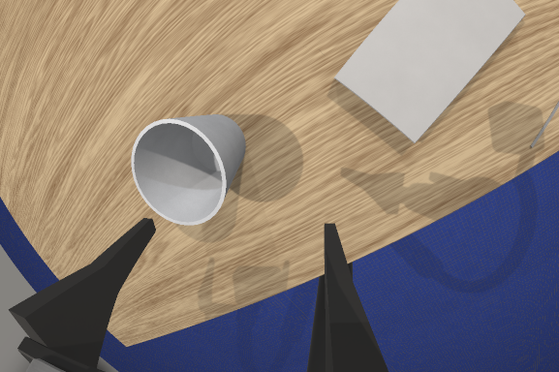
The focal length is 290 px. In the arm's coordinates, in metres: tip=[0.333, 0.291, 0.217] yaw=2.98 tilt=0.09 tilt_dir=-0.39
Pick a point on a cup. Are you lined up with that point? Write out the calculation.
Cup: pixel (187, 166)
Going straight down, the gripper lands at: (293, 136)
Offset right in the picture ≈ -0.101 m
Offset up in the picture ≈ -0.023 m
Picture right, in the arm's axes = (cos(yaw), sin(yaw)) = (cos(2.98), sin(2.98)) = (-0.987, 0.161)
Picture up, in the arm's axes = (-sin(yaw), cos(yaw)) = (-0.161, -0.987)
Move = offset right × picture right + offset up × picture up = -0.101 × (-0.987, 0.161) + (-0.023) × (-0.161, -0.987) = (0.103, 0.006) m
Goal = tip + move = (0.333, 0.291) + (0.103, 0.006) = (0.436, 0.297) m
Distance to move = √(0.103² + 0.006²) = 0.103 m
Lined up (within 0.02 m)? 0.103 ≥ 0.02, so no
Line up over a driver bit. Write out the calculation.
Driver bit: pixel (545, 124)
Going straight down, the gripper lands at: (293, 136)
Offset right in the picture ≈ 0.252 m
Offset up in the picture ≈ 0.038 m
Picture right, in the arm's axes = (cos(yaw), sin(yaw)) = (cos(2.98), sin(2.98)) = (-0.987, 0.161)
Picture up, in the arm's axes = (-sin(yaw), cos(yaw)) = (-0.161, -0.987)
Move = offset right × picture right + offset up × picture up = 0.252 × (-0.987, 0.161) + 0.038 × (-0.161, -0.987) = (-0.255, 0.003) m
Goal = tip + move = (0.333, 0.291) + (-0.255, 0.003) = (0.078, 0.294) m
Distance to move = √((-0.255)² + 0.003²) = 0.255 m
Lined up before the move (within 0.02 m)? 0.255 ≥ 0.02, so no
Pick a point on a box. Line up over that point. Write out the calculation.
Box: pixel (430, 47)
Going straight down, the gripper lands at: (293, 136)
Offset right in the picture ≈ 0.111 m
Offset up in the picture ≈ 0.086 m
Picture right, in the arm's axes = (cos(yaw), sin(yaw)) = (cos(2.98), sin(2.98)) = (-0.987, 0.161)
Picture up, in the arm's axes = (-sin(yaw), cos(yaw)) = (-0.161, -0.987)
Move = offset right × picture right + offset up × picture up = 0.111 × (-0.987, 0.161) + 0.086 × (-0.161, -0.987) = (-0.123, -0.067) m
Goal = tip + move = (0.333, 0.291) + (-0.123, -0.067) = (0.210, 0.224) m
Distance to move = √((-0.123)² + (-0.067)²) = 0.140 m
Lined up before the move (within 0.02 m)? 0.140 ≥ 0.02, so no
